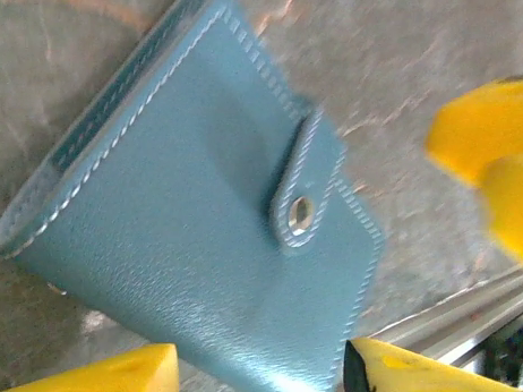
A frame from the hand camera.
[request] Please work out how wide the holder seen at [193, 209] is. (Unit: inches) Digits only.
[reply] 2.9
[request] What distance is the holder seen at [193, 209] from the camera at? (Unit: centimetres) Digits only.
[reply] 10.1
